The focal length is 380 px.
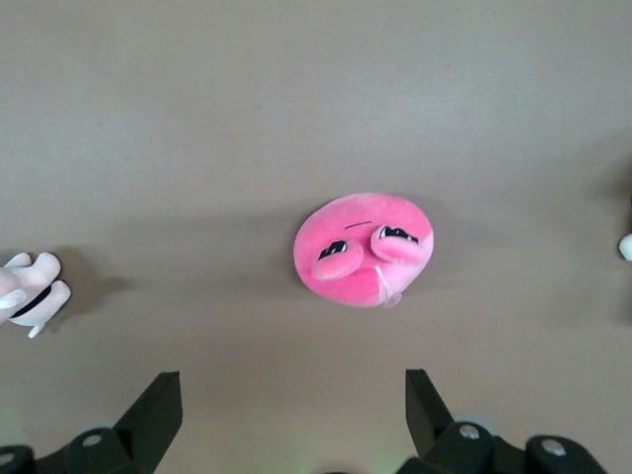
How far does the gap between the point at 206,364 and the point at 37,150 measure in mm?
451

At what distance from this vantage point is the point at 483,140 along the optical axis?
0.549 m

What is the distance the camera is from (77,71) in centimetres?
58.2

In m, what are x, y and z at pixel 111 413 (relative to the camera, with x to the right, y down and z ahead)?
(-0.386, 0.325, 0.704)

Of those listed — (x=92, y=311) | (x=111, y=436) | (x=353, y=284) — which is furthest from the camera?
(x=92, y=311)

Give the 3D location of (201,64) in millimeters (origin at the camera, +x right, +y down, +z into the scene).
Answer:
(-173, -258, 564)

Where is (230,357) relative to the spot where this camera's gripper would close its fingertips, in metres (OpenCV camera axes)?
(-0.141, 0.146, 0.494)

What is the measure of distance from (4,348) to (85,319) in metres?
0.177

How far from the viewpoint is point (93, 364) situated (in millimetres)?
686

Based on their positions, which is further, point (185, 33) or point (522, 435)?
point (522, 435)

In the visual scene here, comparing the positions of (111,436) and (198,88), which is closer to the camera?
(111,436)

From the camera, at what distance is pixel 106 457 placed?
3.80 inches

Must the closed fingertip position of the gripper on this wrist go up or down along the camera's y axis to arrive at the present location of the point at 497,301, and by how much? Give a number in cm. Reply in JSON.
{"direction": "down", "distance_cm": 3.9}

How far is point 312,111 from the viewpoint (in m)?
0.563

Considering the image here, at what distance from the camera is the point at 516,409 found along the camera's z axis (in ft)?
2.061

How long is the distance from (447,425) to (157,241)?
1.968 ft

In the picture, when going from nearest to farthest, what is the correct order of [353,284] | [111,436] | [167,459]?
[111,436]
[353,284]
[167,459]

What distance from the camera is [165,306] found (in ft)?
2.131

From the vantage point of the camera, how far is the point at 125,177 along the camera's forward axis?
24.01 inches

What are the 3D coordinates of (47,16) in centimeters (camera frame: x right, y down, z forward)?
(-40.6, -33.4, 56.9)

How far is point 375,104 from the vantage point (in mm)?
553

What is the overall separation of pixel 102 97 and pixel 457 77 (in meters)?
0.534

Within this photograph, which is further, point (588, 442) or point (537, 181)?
point (588, 442)

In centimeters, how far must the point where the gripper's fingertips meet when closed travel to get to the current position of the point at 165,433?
5.3

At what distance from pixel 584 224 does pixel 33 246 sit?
88.7cm

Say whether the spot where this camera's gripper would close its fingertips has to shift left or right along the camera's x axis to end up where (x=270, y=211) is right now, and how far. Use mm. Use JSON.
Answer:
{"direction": "left", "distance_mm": 65}

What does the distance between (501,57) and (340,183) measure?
28.2cm
